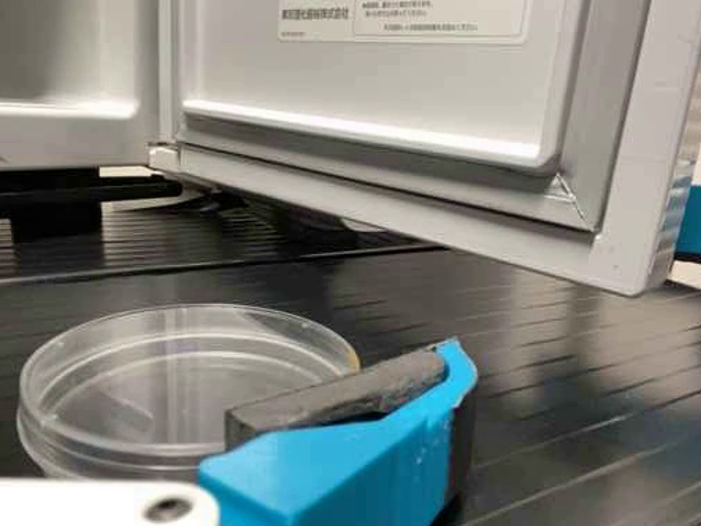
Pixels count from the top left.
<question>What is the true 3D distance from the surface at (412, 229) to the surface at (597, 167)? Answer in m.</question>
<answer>0.09</answer>
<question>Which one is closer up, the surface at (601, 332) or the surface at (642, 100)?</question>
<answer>surface at (642, 100)</answer>
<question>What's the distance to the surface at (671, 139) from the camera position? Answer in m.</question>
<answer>0.20</answer>
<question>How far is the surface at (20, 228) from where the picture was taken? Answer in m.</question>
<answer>0.38</answer>
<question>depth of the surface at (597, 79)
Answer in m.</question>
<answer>0.21</answer>
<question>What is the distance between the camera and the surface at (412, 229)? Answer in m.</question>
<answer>0.28</answer>
